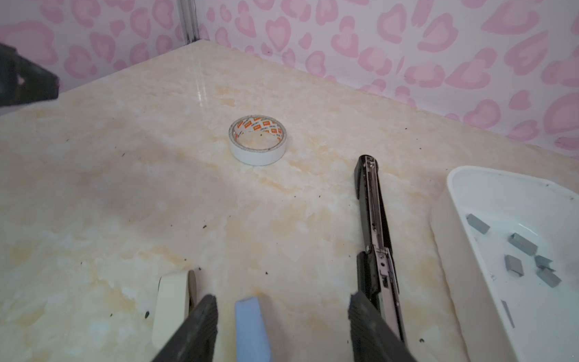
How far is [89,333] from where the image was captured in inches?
7.60

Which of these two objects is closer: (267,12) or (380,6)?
(380,6)

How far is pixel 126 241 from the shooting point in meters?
0.247

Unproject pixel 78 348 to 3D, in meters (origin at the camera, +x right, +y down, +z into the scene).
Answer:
(-0.174, 0.128, 0.186)

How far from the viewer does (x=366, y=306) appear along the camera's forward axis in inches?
3.32

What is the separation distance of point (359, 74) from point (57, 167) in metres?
0.588

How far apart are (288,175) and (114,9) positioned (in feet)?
1.868

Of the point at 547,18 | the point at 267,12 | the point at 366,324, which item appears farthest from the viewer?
the point at 267,12

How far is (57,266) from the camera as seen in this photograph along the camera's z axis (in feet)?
0.734

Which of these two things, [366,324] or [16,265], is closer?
[366,324]

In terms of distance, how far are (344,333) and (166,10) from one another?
0.797 meters

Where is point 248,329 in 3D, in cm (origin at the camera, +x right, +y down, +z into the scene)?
(-3.1, 10.6, 17.8)

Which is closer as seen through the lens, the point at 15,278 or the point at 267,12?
the point at 15,278

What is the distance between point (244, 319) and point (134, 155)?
10.87 inches

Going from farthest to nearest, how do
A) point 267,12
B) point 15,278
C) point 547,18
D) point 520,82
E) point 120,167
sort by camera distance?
1. point 267,12
2. point 520,82
3. point 547,18
4. point 120,167
5. point 15,278

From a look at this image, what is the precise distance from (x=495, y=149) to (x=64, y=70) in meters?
0.874

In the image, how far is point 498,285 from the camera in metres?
0.258

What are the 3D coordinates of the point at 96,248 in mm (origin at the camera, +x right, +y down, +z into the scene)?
(-205, 67, 239)

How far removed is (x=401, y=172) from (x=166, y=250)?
1.108 feet

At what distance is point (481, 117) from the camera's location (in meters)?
0.495

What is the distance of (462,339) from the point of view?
0.731 feet

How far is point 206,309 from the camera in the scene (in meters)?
0.083

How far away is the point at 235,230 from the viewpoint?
270 mm
